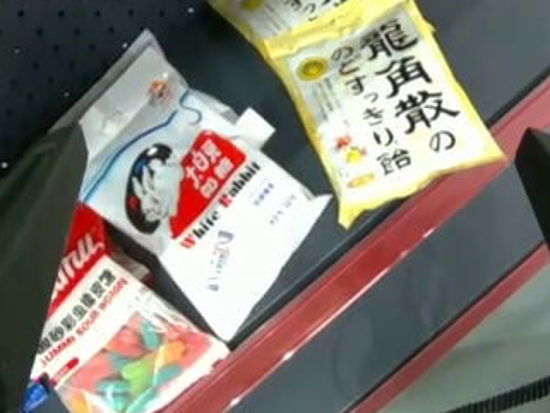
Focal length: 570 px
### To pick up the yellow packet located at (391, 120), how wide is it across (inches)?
4.8 in

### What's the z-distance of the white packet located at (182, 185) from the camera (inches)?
18.0 in

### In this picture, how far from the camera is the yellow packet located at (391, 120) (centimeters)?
45.0 cm

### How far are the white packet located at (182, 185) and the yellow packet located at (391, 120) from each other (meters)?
0.174 m

